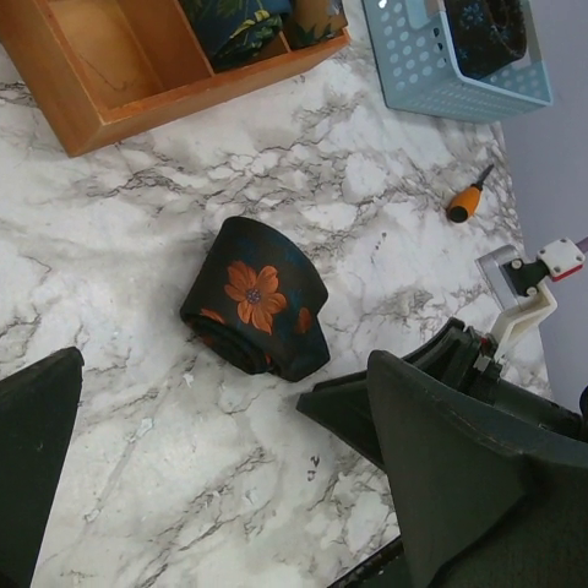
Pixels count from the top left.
Query: Is the strip of image to the left of the wooden tray at pixel (x=112, y=70) narrower than the strip to its right?
Result: yes
Query: Suppose a robot must pull the blue basket at pixel (x=422, y=80), not push it, so it ends up further off-centre in the image. Which side of the blue basket at pixel (x=422, y=80) should the gripper hold, left or right?
Result: right
